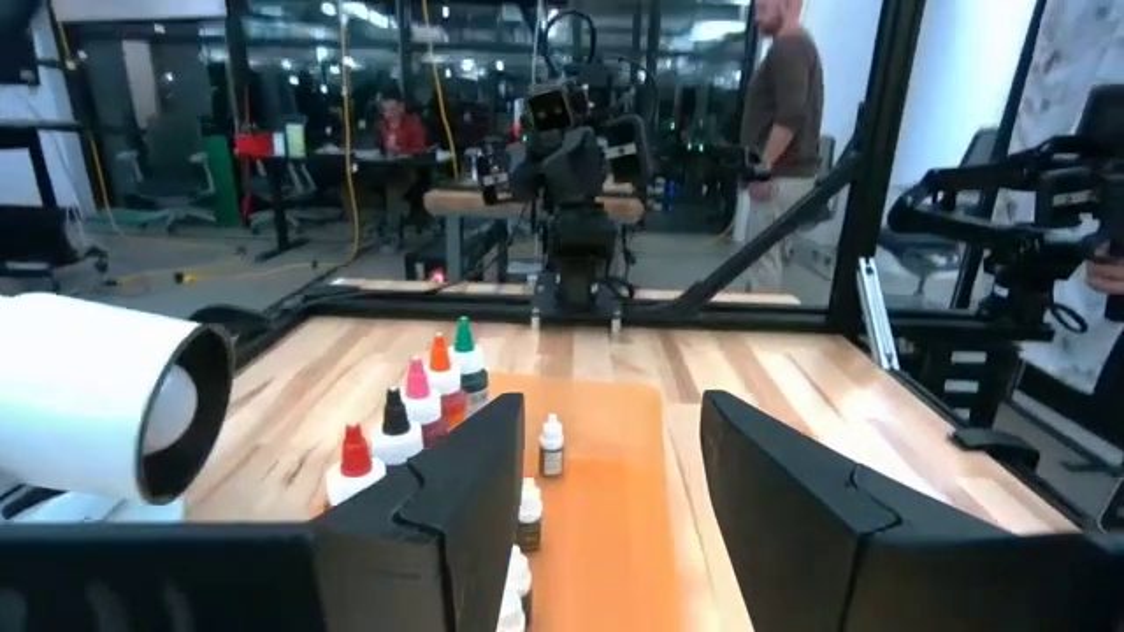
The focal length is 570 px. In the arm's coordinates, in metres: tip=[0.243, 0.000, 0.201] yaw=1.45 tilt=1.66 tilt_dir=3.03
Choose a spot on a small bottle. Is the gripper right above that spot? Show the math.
Small bottle: at (552, 439)
Where the gripper would land: below the picture
Error right in the picture ≈ -0.017 m
Error up in the picture ≈ 0.299 m
Picture right, in the arm's axes = (cos(yaw), sin(yaw)) = (cos(1.45), sin(1.45)) = (0.121, 0.993)
Picture up, in the arm's axes = (-sin(yaw), cos(yaw)) = (-0.993, 0.121)
Move = error right × picture right + error up × picture up = -0.017 × (0.121, 0.993) + 0.299 × (-0.993, 0.121) = (-0.299, 0.019) m
Target = tip + move = (0.243, 0.000) + (-0.299, 0.019) = (-0.056, 0.019) m
Length of the move = √((-0.299)² + 0.019²) = 0.300 m
Lined up (within 0.02 m)? 0.300 ≥ 0.02, so no
